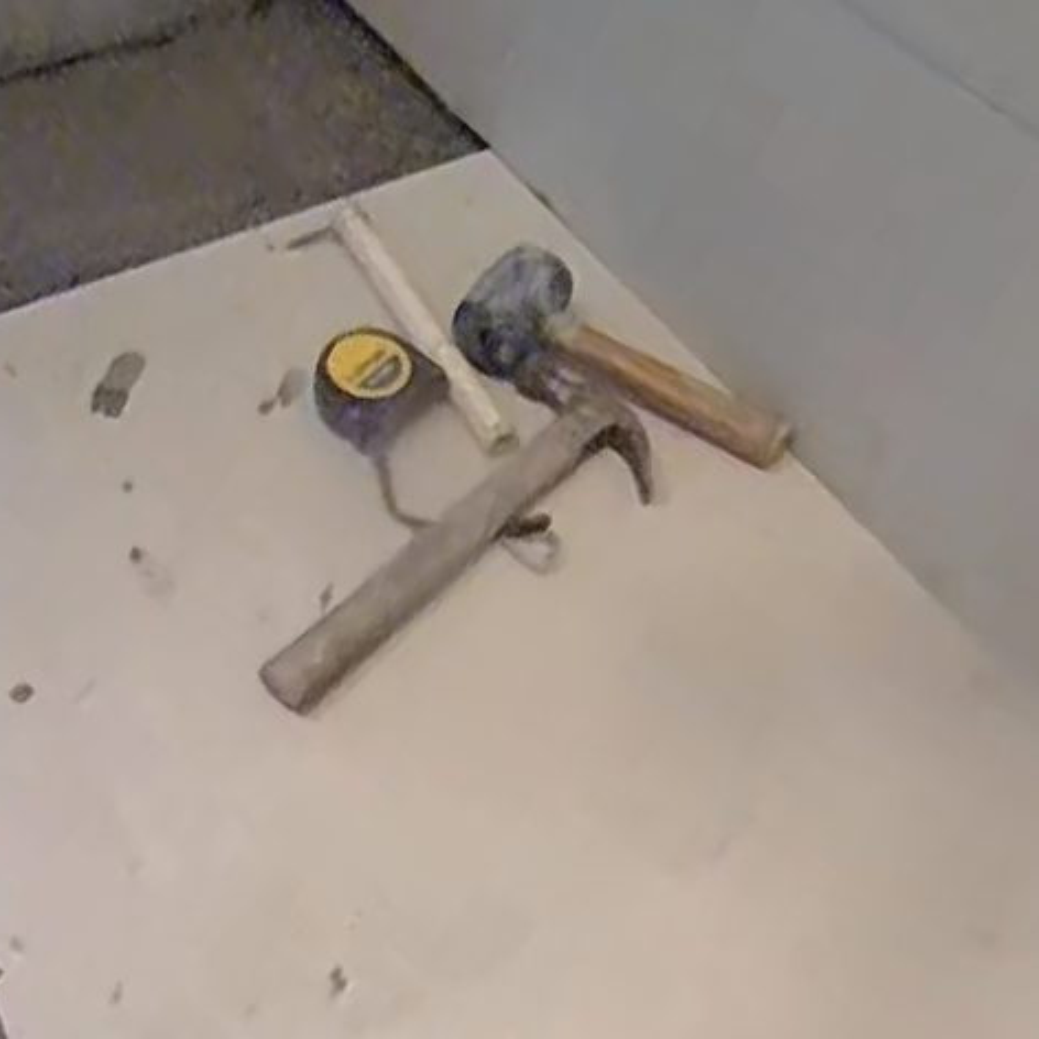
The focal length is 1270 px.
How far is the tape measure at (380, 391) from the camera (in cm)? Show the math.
Endpoints: (327, 428), (417, 348)
Real size: about 8.0 cm
Apparent size = sqrt((417 - 327)^2 + (428 - 348)^2) = 120 px
Distance from the camera = focal length * real size / apparent size = 1270 * 8.0 / 120 = 84.7 cm
